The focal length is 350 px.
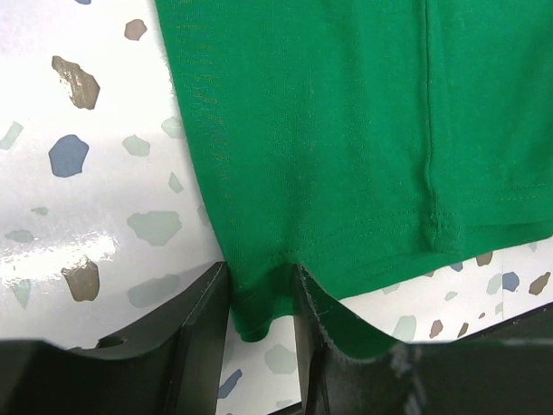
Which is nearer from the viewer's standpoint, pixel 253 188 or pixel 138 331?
pixel 138 331

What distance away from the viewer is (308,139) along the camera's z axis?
0.500 ft

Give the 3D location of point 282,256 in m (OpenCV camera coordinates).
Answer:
(0.003, 0.021, 0.154)

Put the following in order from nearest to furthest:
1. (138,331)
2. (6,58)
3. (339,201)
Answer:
(138,331) < (6,58) < (339,201)

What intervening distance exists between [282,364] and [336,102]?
123mm

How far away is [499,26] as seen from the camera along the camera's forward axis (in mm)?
175

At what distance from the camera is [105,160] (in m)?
0.129

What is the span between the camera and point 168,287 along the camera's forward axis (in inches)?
5.63

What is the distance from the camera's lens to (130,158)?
13.2cm

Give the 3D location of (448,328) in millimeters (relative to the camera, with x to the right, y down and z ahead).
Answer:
(97, 68, 196)

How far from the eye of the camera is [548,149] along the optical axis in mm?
197

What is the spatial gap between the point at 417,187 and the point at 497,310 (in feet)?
0.334

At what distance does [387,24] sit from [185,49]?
0.089 meters

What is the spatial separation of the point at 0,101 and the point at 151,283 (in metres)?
0.081

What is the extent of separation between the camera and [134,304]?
0.458 ft

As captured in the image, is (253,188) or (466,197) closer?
(253,188)

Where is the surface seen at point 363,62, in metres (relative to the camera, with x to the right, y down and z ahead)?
(0.038, -0.063, 0.154)

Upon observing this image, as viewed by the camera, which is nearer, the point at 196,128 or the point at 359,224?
the point at 196,128

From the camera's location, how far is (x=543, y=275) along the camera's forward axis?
0.215 m

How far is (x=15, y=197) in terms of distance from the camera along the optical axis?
0.122 metres

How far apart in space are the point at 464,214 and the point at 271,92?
0.116 m

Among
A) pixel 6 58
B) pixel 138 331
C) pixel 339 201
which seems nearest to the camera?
pixel 138 331

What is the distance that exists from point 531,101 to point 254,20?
0.156 m
